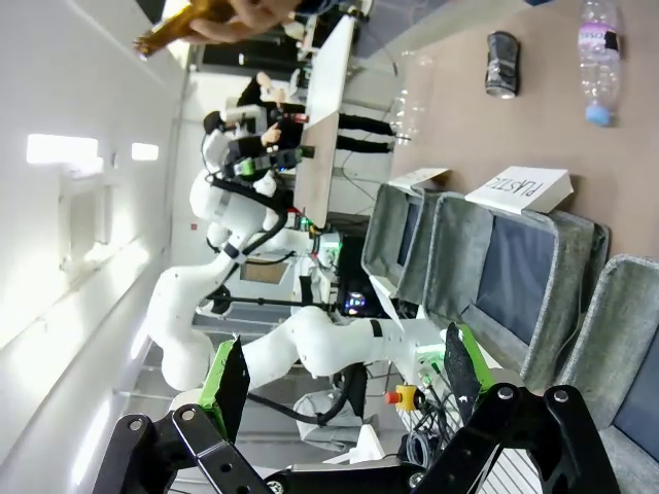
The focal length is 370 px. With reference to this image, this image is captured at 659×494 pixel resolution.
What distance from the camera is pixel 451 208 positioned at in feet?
1.96

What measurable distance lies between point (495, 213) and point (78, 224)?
2968mm

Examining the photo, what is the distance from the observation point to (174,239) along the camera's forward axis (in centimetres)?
574.8

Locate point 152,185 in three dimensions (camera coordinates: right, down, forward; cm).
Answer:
(-235.2, -90.1, 456.1)

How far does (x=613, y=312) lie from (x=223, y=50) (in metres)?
6.47

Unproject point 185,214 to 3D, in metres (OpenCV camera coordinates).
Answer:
(-2.319, -0.628, 5.728)

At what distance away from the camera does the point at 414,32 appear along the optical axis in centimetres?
290.0

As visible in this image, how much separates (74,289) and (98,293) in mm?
479

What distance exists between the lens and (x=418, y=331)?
916mm

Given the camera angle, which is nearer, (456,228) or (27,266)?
(456,228)

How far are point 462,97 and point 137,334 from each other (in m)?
4.53

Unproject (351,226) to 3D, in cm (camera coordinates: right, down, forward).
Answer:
(12.2, -15.0, 210.3)

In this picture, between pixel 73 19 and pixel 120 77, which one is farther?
pixel 120 77

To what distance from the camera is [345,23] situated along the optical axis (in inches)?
72.64

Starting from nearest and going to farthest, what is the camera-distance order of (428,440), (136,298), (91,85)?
(428,440)
(91,85)
(136,298)

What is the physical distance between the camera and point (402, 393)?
1.04 m

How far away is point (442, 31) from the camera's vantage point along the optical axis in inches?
95.07

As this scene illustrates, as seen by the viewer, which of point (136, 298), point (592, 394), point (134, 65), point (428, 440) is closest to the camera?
point (592, 394)

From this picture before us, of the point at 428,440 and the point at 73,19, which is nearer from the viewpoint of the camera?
the point at 428,440

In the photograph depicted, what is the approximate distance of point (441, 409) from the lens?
890 mm

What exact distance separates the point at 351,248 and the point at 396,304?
1.28 meters

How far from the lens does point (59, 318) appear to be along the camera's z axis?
2131mm

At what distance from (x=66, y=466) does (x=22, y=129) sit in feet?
7.63
